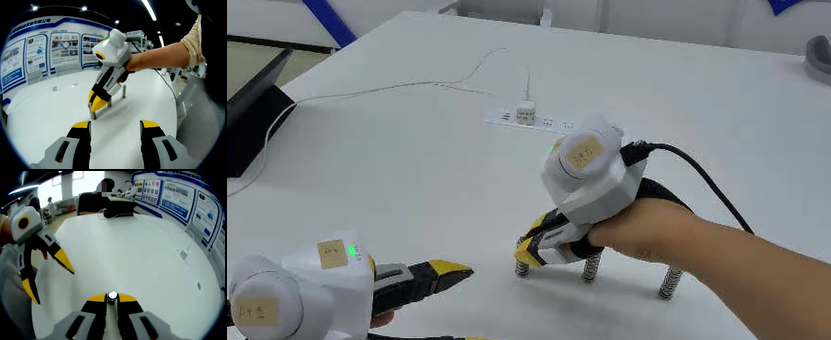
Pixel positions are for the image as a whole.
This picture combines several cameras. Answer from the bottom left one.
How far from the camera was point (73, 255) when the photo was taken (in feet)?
0.74

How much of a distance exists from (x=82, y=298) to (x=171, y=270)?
27.0 cm

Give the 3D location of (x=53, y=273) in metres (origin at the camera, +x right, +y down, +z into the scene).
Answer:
(-0.167, 0.051, 0.171)

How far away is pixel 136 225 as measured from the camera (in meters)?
0.41

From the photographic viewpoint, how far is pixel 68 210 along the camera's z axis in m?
3.28

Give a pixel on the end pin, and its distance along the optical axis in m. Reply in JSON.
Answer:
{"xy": [111, 295], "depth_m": 0.104}

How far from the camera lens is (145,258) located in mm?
233

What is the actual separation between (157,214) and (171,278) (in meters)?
2.83

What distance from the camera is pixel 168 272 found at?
0.647ft

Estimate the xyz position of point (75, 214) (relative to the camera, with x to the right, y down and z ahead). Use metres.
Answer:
(-1.778, -1.960, 3.001)

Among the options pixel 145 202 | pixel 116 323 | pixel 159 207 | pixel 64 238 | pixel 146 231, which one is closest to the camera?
pixel 116 323

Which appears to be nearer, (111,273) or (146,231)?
(111,273)

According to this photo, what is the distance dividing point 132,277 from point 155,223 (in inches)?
20.00

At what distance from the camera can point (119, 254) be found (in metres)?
0.24

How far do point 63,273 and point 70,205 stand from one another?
14.976 ft

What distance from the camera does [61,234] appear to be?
312 millimetres

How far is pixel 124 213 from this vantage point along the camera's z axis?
48.6 centimetres

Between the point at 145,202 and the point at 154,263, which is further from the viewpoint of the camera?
the point at 145,202
